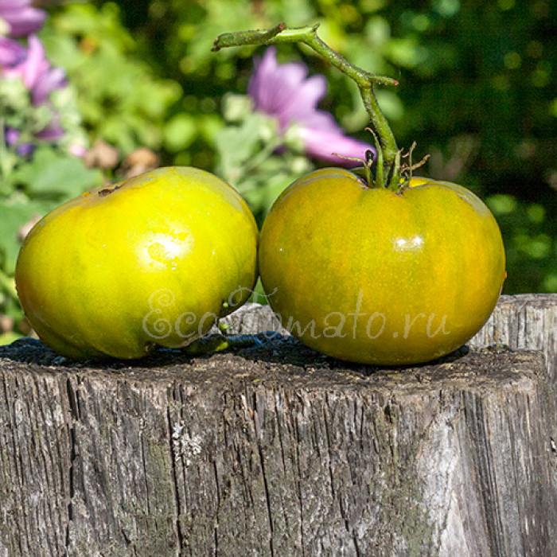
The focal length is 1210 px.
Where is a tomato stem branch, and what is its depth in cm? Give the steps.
Location: (341, 66)
Edge pixels: (239, 31), (399, 155)
Apparent size = √((399 - 239)² + (155 - 31)²) = 202 px
Real size ≈ 7.0 cm
Distance = focal length × real size / apparent size = 1210 × 7.0 / 202 = 41.9 cm
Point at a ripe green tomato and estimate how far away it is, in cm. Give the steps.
Location: (381, 266)
Edge pixels: (259, 255), (503, 278)
Apparent size = √((503 - 259)² + (278 - 255)²) = 245 px
Real size ≈ 8.3 cm
Distance = focal length × real size / apparent size = 1210 × 8.3 / 245 = 41.0 cm
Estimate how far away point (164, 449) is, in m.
0.418
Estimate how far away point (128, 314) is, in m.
0.417
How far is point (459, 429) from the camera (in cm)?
40.1
